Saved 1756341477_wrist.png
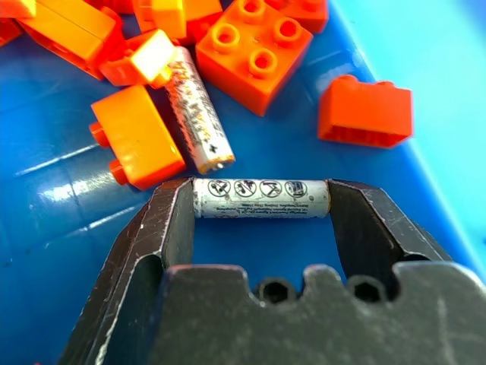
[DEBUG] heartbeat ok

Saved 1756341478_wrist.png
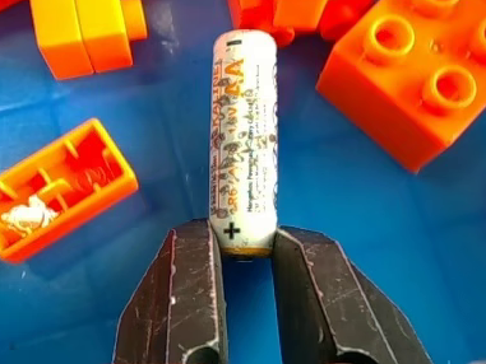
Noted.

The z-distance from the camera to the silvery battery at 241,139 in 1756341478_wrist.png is 10.9 cm.
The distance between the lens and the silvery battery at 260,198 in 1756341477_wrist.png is 10.4 cm.
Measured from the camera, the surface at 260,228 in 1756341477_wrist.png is 11.2 cm away.
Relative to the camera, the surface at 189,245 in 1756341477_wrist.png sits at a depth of 9.4 cm.
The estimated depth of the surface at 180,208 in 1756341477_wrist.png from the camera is 8.6 cm.
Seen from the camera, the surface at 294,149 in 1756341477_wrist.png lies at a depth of 11.9 cm.
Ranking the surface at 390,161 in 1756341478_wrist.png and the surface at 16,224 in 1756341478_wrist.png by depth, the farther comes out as the surface at 390,161 in 1756341478_wrist.png.
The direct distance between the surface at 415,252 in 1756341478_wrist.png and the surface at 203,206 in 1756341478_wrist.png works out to 5.0 cm.
